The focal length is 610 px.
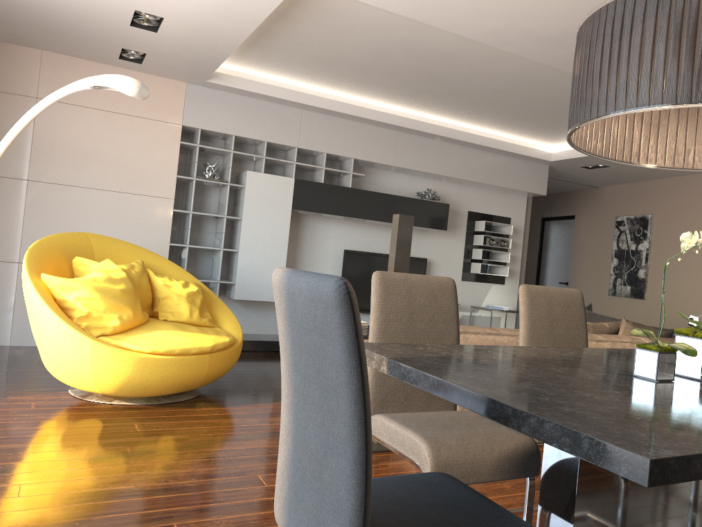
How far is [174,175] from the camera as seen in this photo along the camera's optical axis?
590 cm

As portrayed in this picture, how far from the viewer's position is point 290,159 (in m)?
6.50

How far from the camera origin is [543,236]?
10.5m

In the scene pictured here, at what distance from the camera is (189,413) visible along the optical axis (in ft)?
12.2

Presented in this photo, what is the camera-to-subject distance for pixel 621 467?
84 centimetres

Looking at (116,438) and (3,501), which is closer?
(3,501)

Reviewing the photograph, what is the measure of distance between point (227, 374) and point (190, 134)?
262 centimetres

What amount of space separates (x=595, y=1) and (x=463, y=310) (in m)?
5.07

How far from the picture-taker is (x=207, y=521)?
7.51ft

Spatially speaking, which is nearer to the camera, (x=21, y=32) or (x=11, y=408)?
(x=11, y=408)

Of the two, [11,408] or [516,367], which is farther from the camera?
[11,408]

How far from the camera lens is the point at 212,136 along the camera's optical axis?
629 cm

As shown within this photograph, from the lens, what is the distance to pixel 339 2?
4059 millimetres

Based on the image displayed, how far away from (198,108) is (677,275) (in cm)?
598

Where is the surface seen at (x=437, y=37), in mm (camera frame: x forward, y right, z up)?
(4428, 641, 1663)

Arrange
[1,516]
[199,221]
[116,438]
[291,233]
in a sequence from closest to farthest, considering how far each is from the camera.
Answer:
[1,516] → [116,438] → [199,221] → [291,233]

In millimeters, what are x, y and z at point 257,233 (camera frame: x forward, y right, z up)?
(6236, -927, 299)

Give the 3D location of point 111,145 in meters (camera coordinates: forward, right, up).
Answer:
(5.67, -2.11, 1.05)

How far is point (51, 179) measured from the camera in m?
5.50

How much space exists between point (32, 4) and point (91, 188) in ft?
6.38

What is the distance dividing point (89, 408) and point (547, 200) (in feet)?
28.1

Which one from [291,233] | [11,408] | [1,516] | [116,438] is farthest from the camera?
[291,233]

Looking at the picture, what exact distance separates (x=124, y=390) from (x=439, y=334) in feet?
7.05
